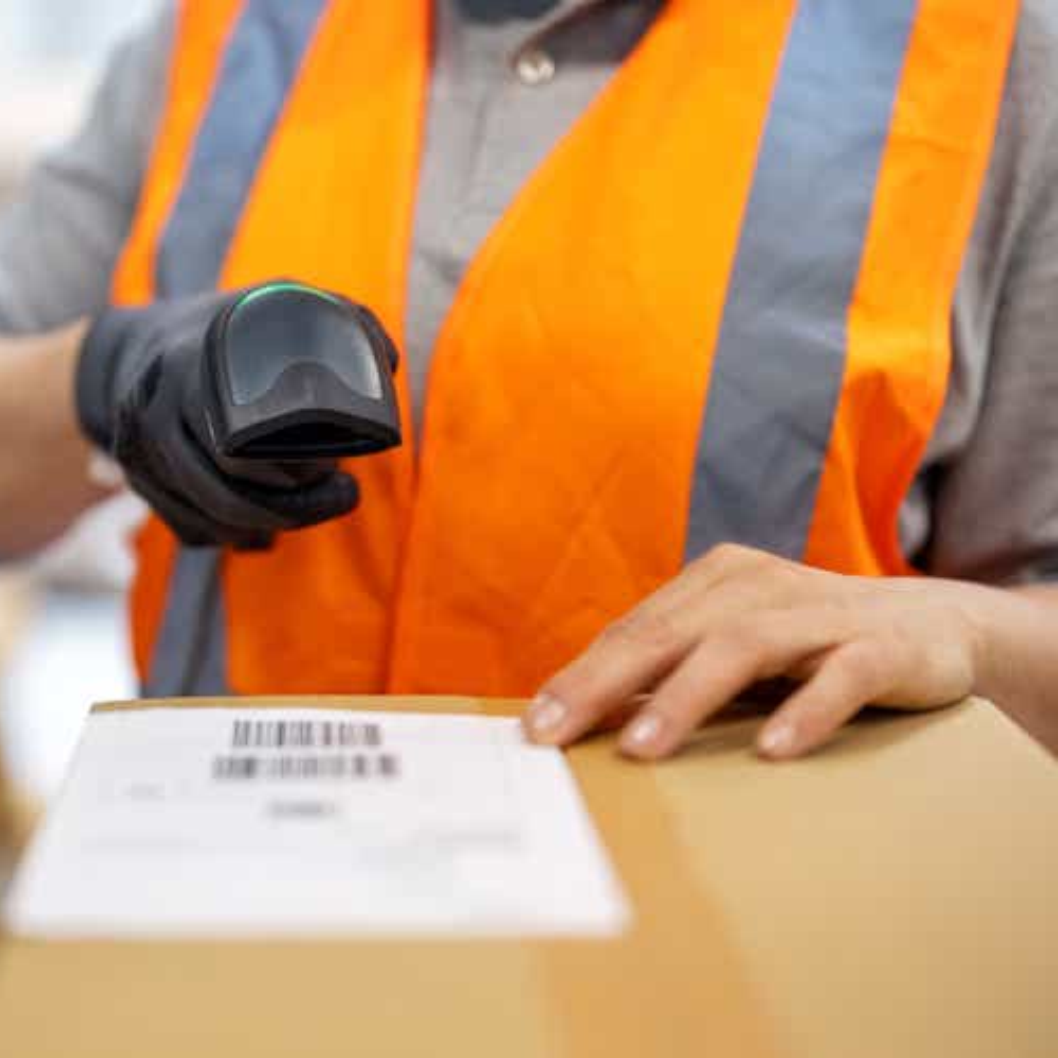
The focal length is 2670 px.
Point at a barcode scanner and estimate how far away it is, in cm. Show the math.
Position in the image: (299, 381)
Edge pixels: (206, 341), (400, 426)
Size in pixels = √((400 - 206)² + (426 - 341)²) = 212 px
True size ≈ 7.1 cm
Depth = focal length × true size / size in pixels = 2670 × 7.1 / 212 = 89.4 cm
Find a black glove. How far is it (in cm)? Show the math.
Position in the image: (178, 439)
Edge pixels: (89, 329), (293, 527)
Size in pixels = √((293 - 89)² + (527 - 329)²) = 284 px
True size ≈ 10.5 cm
Depth = focal length × true size / size in pixels = 2670 × 10.5 / 284 = 98.7 cm
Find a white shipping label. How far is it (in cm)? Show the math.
Position in the image: (314, 830)
Edge pixels: (43, 830), (597, 838)
Size in pixels = √((597 - 43)² + (838 - 830)²) = 554 px
True size ≈ 15.6 cm
Depth = focal length × true size / size in pixels = 2670 × 15.6 / 554 = 75.2 cm
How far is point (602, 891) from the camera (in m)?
0.74
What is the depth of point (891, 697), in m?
0.84
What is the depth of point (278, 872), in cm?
73.2
